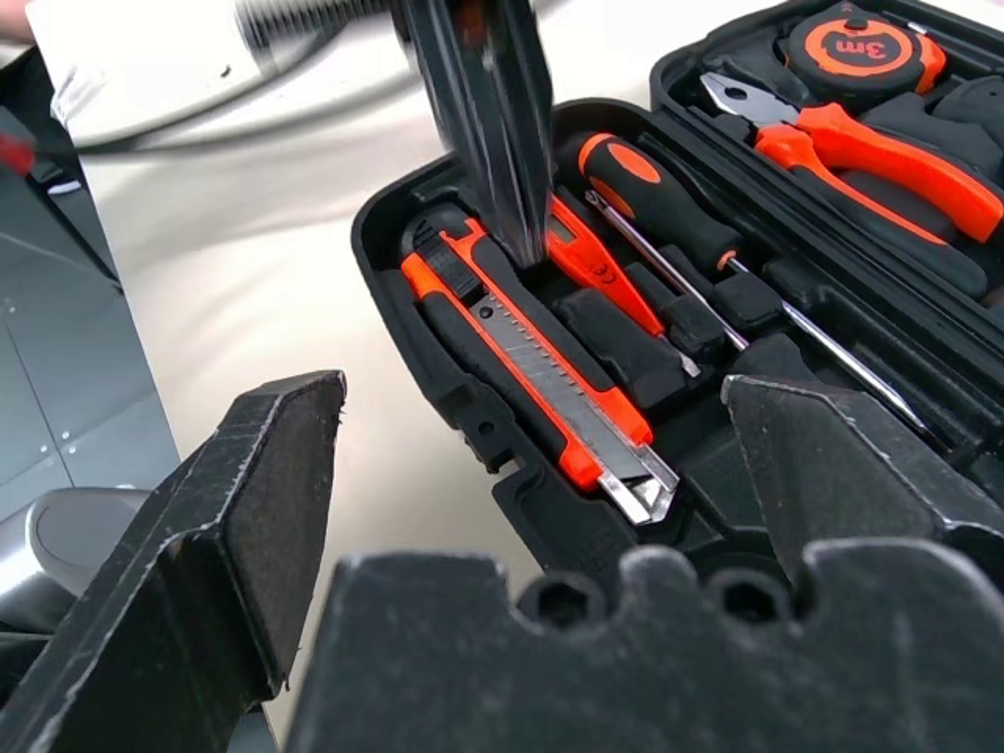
How far apart are the small all-orange screwdriver at [589, 259] and the orange-and-black utility knife in real space, point to point (inches)? Digits only.
Answer:
2.2
I'm about to grab the orange-and-black utility knife. How wide is it (inches)? Digits only.
Answer:
1.2
Work out which of the black-and-orange-handled screwdriver at [667, 206] and the orange-and-black utility knife is closer to the camera.
Answer:
orange-and-black utility knife
How far does the camera sit from the small all-orange screwdriver at [589, 259] (inches)? Digits only.
Answer:
9.1
